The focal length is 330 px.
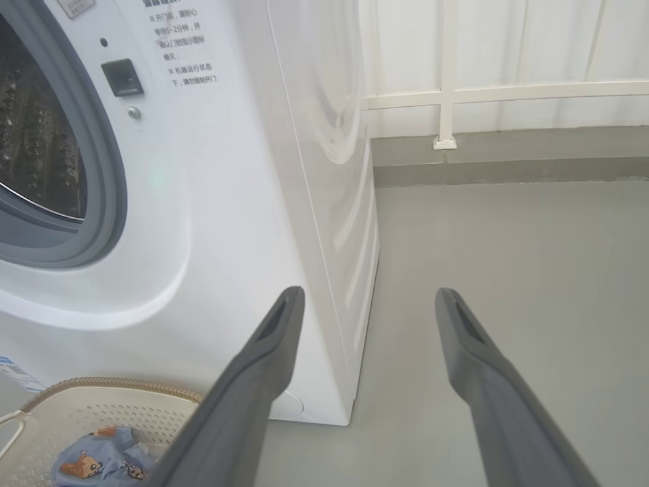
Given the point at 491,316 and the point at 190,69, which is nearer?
the point at 190,69

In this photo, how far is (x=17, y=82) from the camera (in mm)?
580

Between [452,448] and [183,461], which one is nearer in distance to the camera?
[183,461]

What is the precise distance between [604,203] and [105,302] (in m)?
1.041

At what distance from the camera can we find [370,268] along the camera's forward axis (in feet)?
2.062

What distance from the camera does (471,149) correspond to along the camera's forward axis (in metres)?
1.030

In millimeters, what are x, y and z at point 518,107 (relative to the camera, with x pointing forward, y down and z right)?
(1072, -453, 638)

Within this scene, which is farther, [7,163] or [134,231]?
[7,163]

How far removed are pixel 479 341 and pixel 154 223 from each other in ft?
0.977

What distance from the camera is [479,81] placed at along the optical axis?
0.995m

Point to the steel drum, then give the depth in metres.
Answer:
(9, 135), 0.559 metres

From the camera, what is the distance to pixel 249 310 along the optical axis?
0.321 metres

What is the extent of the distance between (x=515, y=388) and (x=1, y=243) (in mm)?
497

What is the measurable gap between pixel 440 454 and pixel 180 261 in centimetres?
38.8

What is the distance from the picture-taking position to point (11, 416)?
410 mm

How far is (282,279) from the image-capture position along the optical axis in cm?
28.6

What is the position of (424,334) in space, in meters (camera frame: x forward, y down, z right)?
(0.560, 0.160, 0.174)

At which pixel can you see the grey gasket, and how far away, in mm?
(111, 203), 302 mm

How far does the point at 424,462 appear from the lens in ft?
1.295

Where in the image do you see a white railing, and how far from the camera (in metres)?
(535, 88), 0.907 metres
